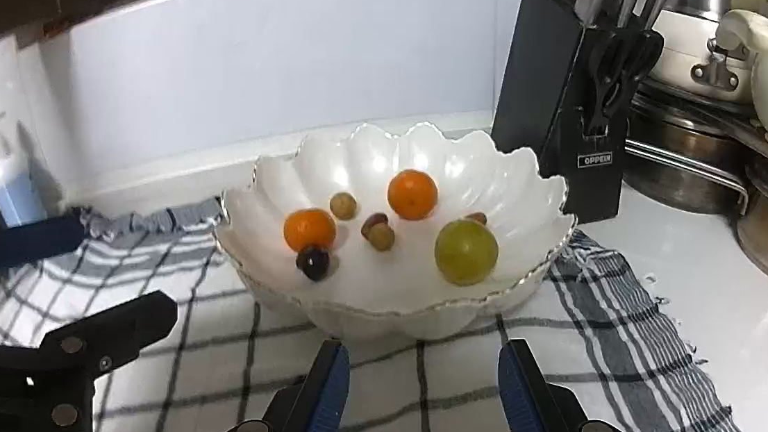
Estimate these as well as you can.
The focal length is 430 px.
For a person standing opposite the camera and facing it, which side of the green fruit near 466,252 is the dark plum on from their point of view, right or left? right
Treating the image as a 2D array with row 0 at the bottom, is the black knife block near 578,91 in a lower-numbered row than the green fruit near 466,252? no
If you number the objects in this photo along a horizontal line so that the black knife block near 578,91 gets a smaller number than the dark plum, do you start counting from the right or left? right
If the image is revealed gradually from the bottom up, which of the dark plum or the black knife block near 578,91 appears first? the dark plum
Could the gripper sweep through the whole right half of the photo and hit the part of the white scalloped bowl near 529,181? yes
